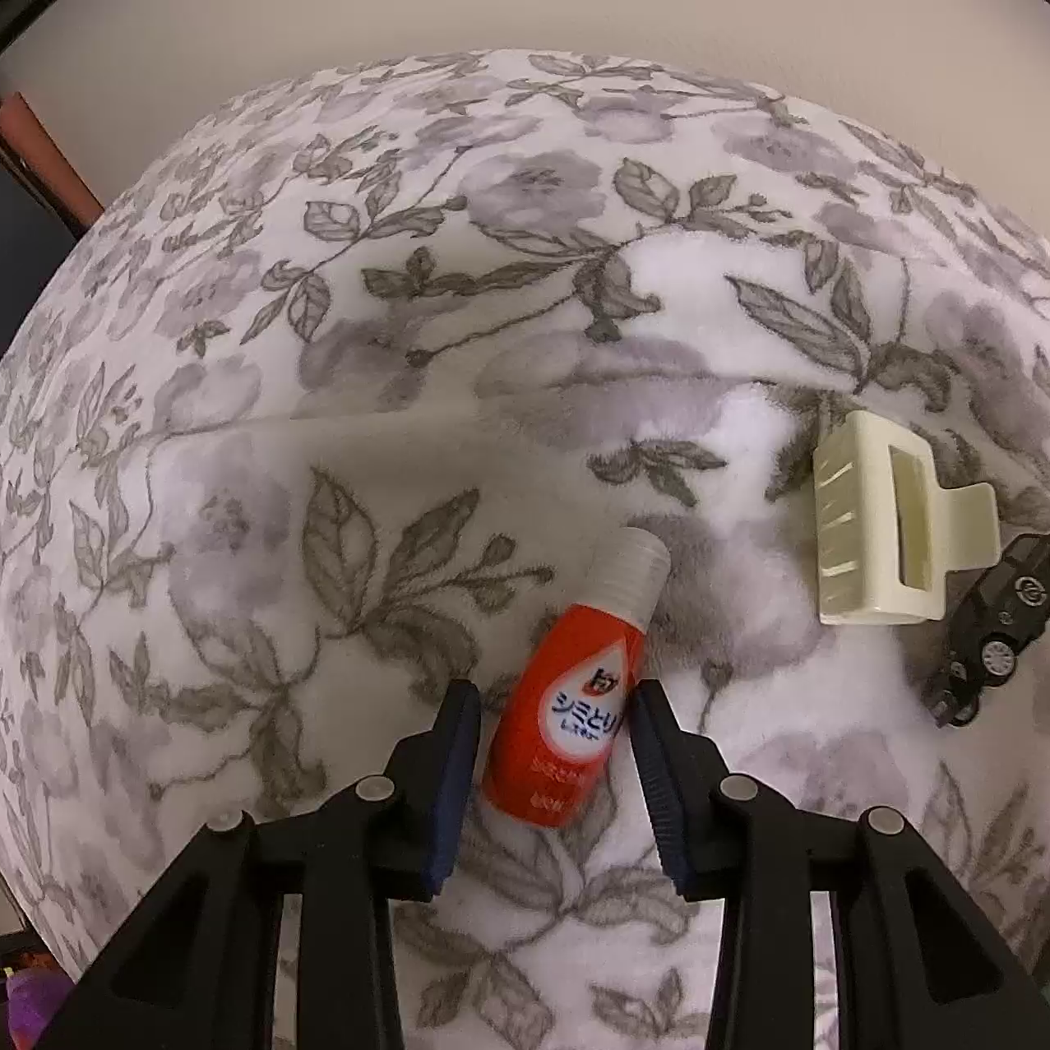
Hit the black toy car from its right side, as seen in the image: would it move toward the picture's middle? yes
Which way in the image would the orange bottle seen at x=562, y=714 need to slide to cover the black toy car, left or right? right
